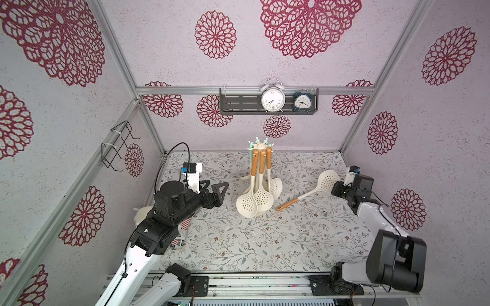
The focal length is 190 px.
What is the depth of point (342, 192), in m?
0.79
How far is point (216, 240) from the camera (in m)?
0.88
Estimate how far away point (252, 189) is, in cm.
80.9
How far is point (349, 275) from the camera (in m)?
0.61
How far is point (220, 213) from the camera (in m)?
0.96
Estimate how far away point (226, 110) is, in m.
1.05
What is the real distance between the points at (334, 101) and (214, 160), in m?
0.76
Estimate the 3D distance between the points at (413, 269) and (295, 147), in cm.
92.7
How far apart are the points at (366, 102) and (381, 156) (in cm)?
29.5
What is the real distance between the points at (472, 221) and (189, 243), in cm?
99.7
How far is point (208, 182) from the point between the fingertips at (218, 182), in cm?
4.3
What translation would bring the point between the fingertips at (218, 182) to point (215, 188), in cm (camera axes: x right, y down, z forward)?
0.4, 0.9, -9.8
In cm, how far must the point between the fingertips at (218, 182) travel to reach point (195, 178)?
11.0
